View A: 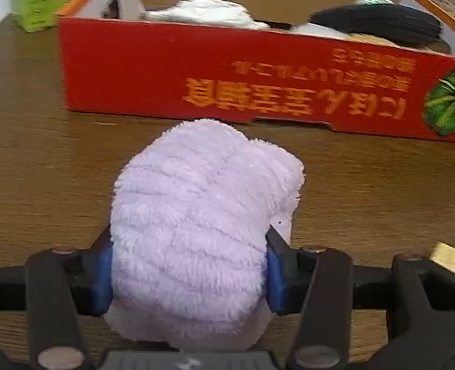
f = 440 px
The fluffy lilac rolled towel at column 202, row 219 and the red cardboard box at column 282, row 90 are 18.1 cm apart.
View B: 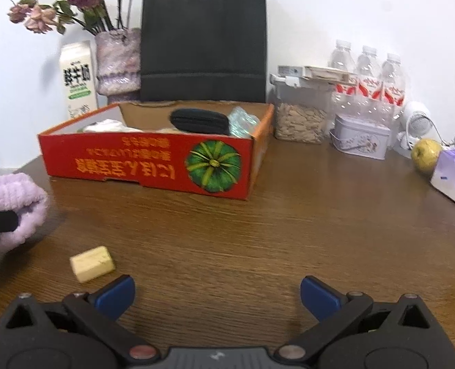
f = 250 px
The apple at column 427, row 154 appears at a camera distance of 36.2 cm.
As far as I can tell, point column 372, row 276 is 17.4 cm from the camera.
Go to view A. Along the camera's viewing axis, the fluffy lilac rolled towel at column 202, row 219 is 12.3 cm out.
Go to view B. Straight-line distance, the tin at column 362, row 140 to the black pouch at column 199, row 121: 30.9 cm.
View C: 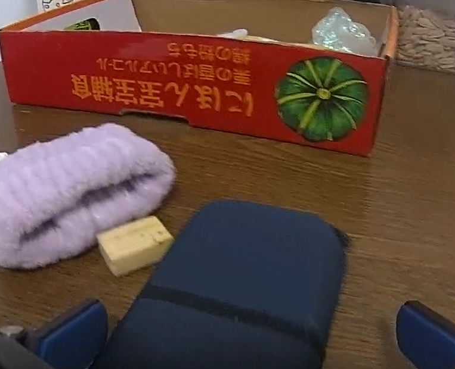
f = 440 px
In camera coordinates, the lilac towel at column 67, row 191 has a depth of 19.1 cm.
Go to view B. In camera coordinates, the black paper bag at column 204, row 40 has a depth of 42.4 cm.
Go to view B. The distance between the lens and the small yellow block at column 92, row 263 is 16.5 cm.
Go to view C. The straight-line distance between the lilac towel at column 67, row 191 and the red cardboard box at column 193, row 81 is 14.0 cm.
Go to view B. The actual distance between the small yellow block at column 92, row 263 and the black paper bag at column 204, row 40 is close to 42.6 cm.
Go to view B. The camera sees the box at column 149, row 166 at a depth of 28.0 cm.
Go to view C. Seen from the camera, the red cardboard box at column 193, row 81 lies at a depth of 30.0 cm.
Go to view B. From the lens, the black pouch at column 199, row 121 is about 29.3 cm away.
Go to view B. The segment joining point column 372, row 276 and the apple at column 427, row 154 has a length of 34.1 cm.
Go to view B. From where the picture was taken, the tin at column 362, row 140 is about 42.1 cm away.
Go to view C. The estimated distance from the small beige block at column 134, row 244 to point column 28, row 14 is 69.9 cm.
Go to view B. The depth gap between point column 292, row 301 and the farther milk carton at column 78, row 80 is 29.2 cm.
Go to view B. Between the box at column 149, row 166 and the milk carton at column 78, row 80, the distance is 35.5 cm.
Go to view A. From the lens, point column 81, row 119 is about 29.1 cm away.
